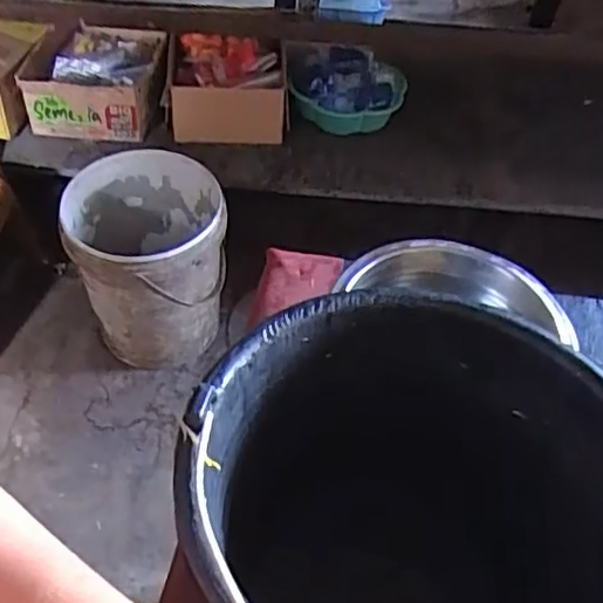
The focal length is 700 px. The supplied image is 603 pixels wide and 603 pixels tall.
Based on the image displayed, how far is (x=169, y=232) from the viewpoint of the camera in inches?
58.21

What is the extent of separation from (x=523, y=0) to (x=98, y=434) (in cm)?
206.1

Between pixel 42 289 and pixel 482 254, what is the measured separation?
1.18m

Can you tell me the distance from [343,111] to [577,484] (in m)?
1.14

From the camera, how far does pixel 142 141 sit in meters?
1.43

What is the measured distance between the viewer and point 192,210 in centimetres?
143.0

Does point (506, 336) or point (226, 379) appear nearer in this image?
point (226, 379)

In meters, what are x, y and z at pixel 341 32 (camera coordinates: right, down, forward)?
(0.072, -0.492, 1.280)

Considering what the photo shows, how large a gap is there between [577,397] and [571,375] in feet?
0.06

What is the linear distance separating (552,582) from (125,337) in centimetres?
102.3

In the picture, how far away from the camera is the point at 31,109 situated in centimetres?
141.8

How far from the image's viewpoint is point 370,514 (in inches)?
21.27

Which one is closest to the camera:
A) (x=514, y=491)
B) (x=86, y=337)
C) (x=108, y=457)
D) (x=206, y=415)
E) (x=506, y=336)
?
(x=206, y=415)

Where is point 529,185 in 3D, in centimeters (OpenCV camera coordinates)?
(47.8, -24.3, 148.9)

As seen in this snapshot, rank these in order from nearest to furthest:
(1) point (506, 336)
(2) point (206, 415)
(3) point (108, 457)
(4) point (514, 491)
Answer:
(2) point (206, 415) < (1) point (506, 336) < (4) point (514, 491) < (3) point (108, 457)

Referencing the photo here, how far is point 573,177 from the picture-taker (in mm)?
1476

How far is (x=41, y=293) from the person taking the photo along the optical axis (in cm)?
158.7

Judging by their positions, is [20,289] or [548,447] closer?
[548,447]

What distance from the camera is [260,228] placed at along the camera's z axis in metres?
1.90

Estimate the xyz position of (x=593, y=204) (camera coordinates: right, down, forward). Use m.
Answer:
(0.607, -0.203, 1.488)

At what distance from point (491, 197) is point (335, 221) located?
449mm

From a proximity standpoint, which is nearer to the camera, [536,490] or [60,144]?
[536,490]

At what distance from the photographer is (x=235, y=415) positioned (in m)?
0.43
